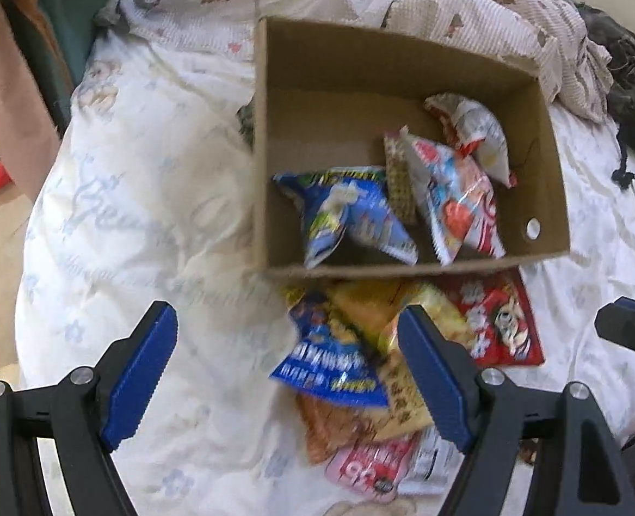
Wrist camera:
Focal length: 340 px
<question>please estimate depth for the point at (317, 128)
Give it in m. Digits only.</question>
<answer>0.303</answer>
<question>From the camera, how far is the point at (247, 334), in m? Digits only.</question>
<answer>0.252</answer>
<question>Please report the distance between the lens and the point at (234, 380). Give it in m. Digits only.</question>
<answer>0.233</answer>
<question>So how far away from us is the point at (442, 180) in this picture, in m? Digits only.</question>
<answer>0.263</answer>
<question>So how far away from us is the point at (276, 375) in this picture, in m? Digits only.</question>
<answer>0.200</answer>
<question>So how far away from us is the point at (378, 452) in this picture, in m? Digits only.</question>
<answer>0.222</answer>
